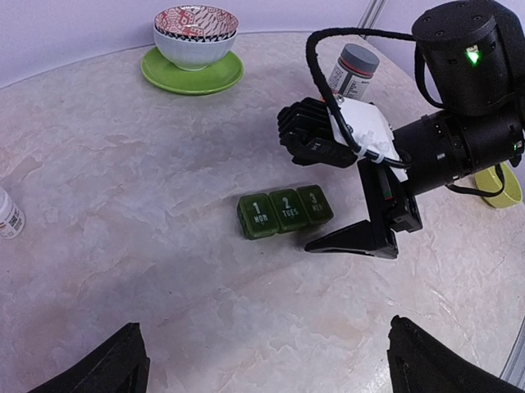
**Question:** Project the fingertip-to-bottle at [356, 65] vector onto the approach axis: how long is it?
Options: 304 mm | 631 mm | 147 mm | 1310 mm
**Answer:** 304 mm

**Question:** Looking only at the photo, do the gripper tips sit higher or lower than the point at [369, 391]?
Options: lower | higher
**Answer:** higher

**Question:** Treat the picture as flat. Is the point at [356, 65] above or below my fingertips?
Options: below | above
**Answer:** above

